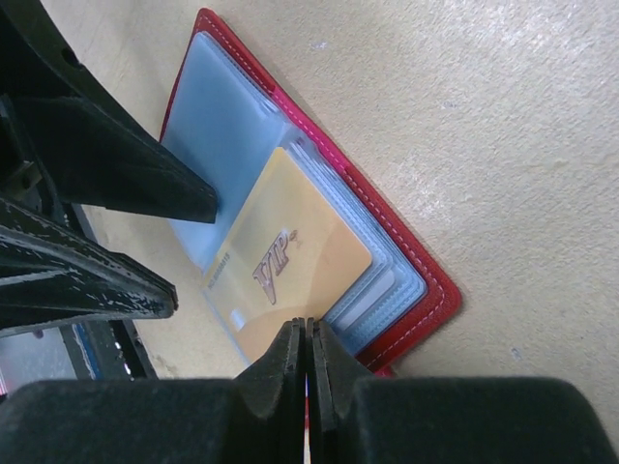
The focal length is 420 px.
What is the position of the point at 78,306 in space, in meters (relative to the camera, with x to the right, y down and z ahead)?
(-0.081, 0.026, 0.147)

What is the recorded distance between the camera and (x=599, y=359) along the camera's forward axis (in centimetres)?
10.1

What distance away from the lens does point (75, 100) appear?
0.523 ft

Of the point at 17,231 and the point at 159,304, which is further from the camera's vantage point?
the point at 159,304

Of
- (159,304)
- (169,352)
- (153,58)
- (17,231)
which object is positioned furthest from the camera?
(169,352)

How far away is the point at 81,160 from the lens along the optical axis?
6.98 inches

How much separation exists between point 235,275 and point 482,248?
10.4 cm

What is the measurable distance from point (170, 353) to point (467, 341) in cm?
19.9

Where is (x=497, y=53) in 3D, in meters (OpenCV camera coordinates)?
(0.049, -0.046, 0.108)

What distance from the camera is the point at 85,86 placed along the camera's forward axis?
161 mm

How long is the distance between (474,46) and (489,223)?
0.048 metres

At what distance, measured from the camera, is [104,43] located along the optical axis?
0.872ft

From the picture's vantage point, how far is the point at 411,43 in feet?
0.406

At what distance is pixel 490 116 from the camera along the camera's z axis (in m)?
0.111

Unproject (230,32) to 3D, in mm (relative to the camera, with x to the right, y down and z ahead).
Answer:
(-33, -83, 175)

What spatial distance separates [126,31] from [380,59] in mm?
183

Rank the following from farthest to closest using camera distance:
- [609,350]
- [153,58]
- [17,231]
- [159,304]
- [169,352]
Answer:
[169,352] → [153,58] → [159,304] → [17,231] → [609,350]

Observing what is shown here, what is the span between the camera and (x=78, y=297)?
144 millimetres

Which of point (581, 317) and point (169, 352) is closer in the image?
point (581, 317)

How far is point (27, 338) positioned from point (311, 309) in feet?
1.688

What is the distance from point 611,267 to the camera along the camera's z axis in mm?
97

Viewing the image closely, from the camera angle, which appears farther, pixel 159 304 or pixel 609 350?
pixel 159 304

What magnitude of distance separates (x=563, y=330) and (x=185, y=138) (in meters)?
0.167
